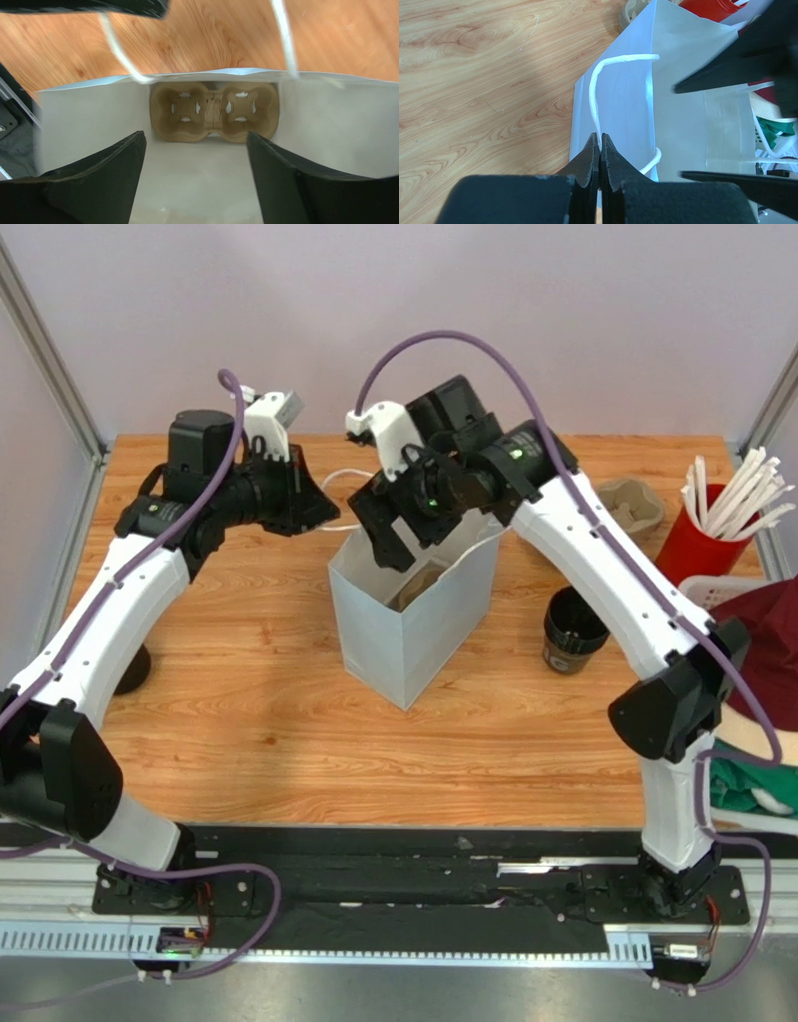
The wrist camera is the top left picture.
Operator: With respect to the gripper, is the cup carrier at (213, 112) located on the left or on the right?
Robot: Right, that's it.
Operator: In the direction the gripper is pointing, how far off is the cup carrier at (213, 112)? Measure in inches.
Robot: 5.6 in from the fingertips.
